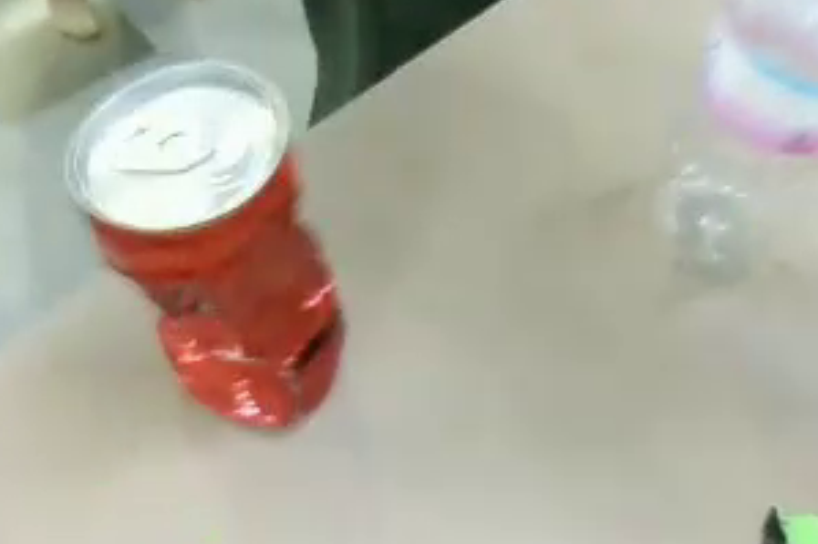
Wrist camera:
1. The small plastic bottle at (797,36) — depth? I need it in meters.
The small plastic bottle at (797,36) sits about 0.257 meters away.
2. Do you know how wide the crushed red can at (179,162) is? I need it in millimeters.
Best guess: 46 millimeters.
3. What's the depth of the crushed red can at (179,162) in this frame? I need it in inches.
About 8.7 inches from the camera.
